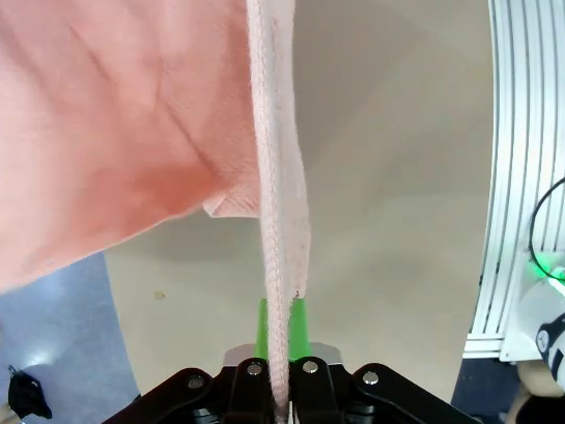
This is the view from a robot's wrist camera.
Q1. Camera distance of the point at (57, 414) in feet? A rough figure will do.
A1. 7 ft

Q2. Work out which of the point at (503, 112) and the point at (61, 289) is closer to the camera.
A2. the point at (503, 112)

Q3. How far away from the viewer does the point at (16, 313) sit in feet? A rough figure will do.
A3. 6 ft

Q4. Distance of the point at (62, 405) from the lens in feet? A rough figure will do.
A4. 7 ft

Q5. Which would the camera see as farther away: the point at (311, 16) or the point at (45, 300)?
A5. the point at (45, 300)

Q6. The point at (311, 16) and the point at (16, 313): distance in feet? A rough figure will do.
A6. 8 ft

Q7. Give an estimate of the distance between the point at (62, 405) and the point at (61, 289). Use feet. A rough figure will do.
A7. 4 ft

